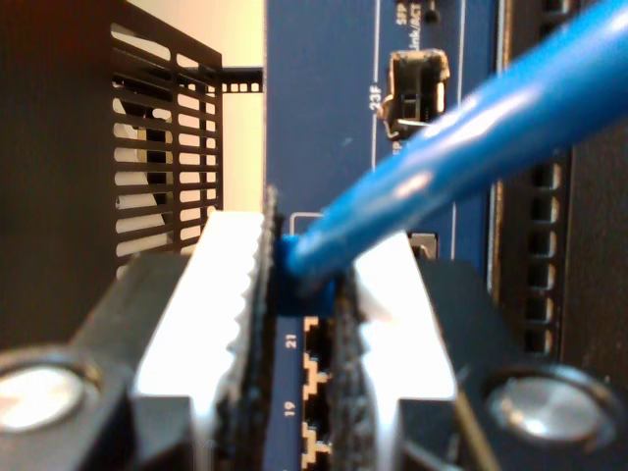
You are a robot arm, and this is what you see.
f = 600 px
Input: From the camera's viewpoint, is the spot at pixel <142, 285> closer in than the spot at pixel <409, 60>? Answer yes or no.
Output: yes
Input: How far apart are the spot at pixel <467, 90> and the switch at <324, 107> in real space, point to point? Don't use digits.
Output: three centimetres
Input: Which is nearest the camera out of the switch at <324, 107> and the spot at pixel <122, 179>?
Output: the switch at <324, 107>
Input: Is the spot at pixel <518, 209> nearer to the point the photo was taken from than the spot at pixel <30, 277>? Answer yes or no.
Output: yes
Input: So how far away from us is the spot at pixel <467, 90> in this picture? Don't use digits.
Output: eleven centimetres
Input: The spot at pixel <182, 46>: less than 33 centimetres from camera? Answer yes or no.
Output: no
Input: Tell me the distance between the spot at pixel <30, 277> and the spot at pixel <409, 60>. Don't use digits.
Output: twenty-three centimetres
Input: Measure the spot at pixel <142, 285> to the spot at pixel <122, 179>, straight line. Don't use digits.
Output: twenty-eight centimetres
